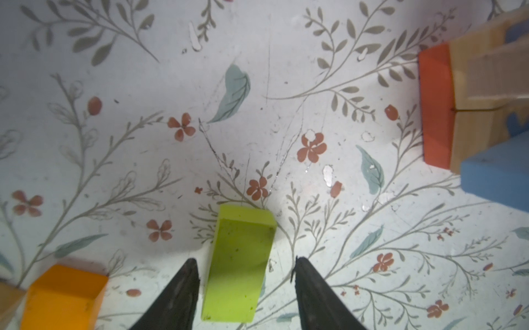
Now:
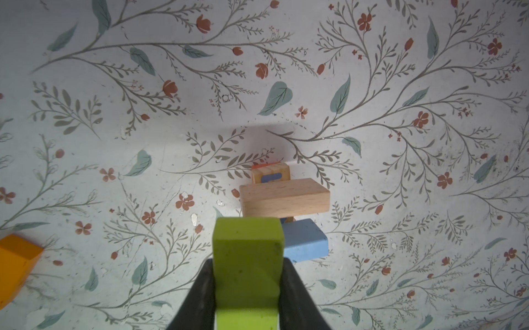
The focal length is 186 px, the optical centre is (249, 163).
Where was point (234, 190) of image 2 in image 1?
[389, 109]
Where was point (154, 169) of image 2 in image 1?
[256, 99]
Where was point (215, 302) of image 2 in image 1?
on the gripper
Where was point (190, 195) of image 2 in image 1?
[319, 135]
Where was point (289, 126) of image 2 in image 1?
out of view
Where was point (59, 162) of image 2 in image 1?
[98, 124]
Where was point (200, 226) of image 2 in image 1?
[338, 185]
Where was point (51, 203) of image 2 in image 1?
[102, 200]
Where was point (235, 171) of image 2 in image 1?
[389, 71]
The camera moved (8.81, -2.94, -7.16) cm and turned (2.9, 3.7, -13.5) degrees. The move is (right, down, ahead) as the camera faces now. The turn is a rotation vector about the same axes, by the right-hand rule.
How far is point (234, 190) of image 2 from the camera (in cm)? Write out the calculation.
In image 1: (389, 109)
Lens distortion: small
Without the rotation = (389, 109) rotated by (-2.9, -3.7, 13.5) degrees = (377, 152)
Shift in x = 377 - 234 = 143 px
Pixels from centre = 377 - 249 = 128 px
Depth = (focal length × move right - pixels from centre × move ahead) / shift = (186 × 8.81 - 128 × (-7.16)) / 143 = (1638.66 - (-916.48)) / 143 = 2555.14 / 143 = 17.9 cm
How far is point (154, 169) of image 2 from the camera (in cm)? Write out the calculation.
In image 1: (256, 99)
Lens distortion: small
Without the rotation = (256, 99) rotated by (-2.9, -3.7, 13.5) degrees = (257, 111)
Shift in x = 257 - 154 = 103 px
Pixels from centre = 257 - 249 = 8 px
Depth = (focal length × move right - pixels from centre × move ahead) / shift = (186 × 8.81 - 8 × (-7.16)) / 103 = (1638.66 - (-57.28)) / 103 = 1695.94 / 103 = 16.5 cm
